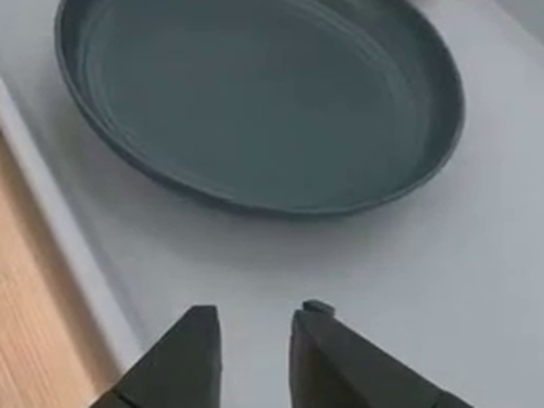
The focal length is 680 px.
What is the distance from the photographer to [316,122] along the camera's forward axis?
339mm

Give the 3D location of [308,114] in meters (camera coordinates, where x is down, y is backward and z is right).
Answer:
(-0.044, -0.341, 0.017)

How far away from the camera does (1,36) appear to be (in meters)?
0.331

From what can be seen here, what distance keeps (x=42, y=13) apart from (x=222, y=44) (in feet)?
0.317

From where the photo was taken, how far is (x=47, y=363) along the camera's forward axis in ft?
0.796

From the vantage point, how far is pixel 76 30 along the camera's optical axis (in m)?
0.317

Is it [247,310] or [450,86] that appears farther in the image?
[450,86]

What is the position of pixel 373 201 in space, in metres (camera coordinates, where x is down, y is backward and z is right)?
(-0.001, -0.292, 0.041)

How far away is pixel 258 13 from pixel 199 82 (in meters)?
0.064

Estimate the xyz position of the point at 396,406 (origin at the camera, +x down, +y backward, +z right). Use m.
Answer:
(0.021, -0.074, 0.013)

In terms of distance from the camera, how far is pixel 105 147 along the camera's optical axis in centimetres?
30.7

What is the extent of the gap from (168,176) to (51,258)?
5.8cm

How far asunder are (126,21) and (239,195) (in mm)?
114

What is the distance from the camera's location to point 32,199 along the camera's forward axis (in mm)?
282

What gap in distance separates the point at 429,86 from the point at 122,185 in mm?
165

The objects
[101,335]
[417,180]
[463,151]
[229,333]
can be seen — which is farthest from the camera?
[463,151]

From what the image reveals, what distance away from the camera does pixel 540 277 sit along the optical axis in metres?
0.331

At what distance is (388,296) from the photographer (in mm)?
301

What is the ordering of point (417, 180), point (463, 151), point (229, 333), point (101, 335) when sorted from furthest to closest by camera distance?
point (463, 151) > point (417, 180) > point (229, 333) > point (101, 335)

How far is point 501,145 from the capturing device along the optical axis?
14.88 inches

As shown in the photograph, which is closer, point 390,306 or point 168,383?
point 168,383

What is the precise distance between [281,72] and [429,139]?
80mm

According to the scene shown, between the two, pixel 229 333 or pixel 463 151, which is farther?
pixel 463 151
